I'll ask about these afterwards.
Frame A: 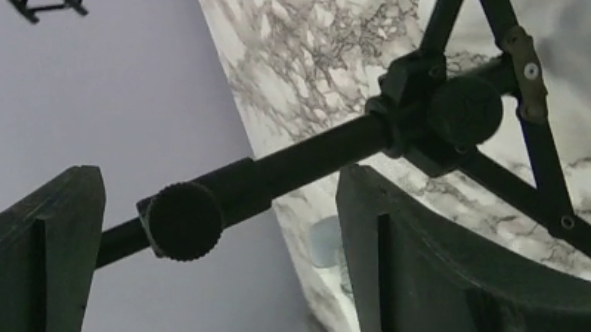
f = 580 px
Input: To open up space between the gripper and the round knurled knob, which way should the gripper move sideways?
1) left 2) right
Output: 2) right
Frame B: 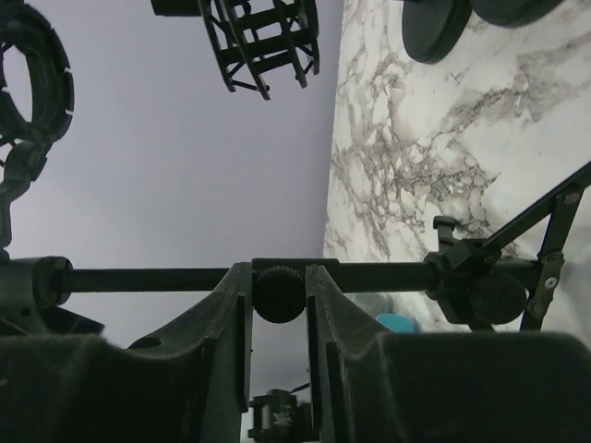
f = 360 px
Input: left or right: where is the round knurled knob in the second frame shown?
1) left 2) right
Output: 2) right
